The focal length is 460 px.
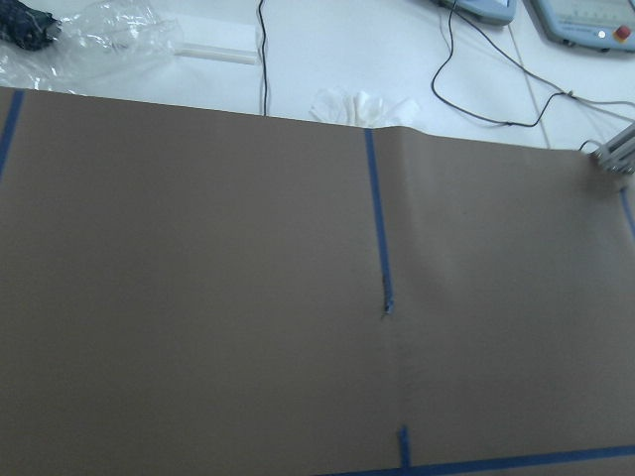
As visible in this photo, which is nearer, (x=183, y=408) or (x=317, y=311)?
(x=183, y=408)

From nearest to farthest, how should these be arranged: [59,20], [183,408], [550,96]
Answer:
[183,408]
[59,20]
[550,96]

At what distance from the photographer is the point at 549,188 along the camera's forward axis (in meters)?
0.596

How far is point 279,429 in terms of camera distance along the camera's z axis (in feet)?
1.375

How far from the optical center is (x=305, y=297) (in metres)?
0.476

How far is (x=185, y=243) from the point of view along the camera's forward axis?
1.564 ft

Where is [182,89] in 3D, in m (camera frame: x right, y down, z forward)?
(-0.201, -0.223, 0.681)

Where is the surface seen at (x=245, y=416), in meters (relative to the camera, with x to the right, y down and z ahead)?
(-0.066, 0.160, 0.418)

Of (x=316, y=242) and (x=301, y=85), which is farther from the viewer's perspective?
(x=301, y=85)

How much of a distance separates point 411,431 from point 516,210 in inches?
11.86

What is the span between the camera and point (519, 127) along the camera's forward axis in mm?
775

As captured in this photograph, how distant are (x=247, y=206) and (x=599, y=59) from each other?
794mm

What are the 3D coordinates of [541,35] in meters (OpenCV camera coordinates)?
(0.430, -0.397, 0.886)

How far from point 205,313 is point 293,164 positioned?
0.662 feet

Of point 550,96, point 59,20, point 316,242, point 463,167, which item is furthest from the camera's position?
point 550,96

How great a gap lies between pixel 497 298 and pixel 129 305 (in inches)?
15.29

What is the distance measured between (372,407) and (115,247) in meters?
0.298

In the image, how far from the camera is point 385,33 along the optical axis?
814 mm

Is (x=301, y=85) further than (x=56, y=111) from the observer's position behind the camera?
Yes

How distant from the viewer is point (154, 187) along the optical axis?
19.54 inches

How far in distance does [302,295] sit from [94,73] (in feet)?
1.496

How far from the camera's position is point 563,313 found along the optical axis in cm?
52.4

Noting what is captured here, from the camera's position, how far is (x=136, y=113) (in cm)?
53.1
